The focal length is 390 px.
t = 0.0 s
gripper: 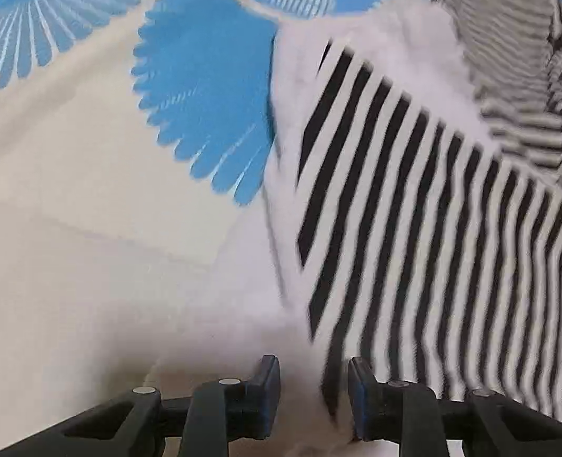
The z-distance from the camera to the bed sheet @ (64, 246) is 0.182 m.
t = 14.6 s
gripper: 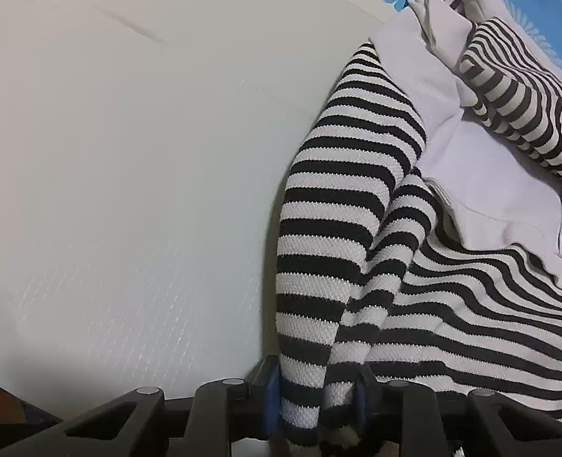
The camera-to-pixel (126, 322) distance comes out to 0.158 m.
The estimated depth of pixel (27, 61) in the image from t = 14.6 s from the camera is 0.187 m.
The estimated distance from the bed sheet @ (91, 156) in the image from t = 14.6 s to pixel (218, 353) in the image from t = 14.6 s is 0.115 m.
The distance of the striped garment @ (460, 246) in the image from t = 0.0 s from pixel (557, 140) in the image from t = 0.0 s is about 0.135 m.
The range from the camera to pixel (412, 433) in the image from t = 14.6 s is 0.071 m.
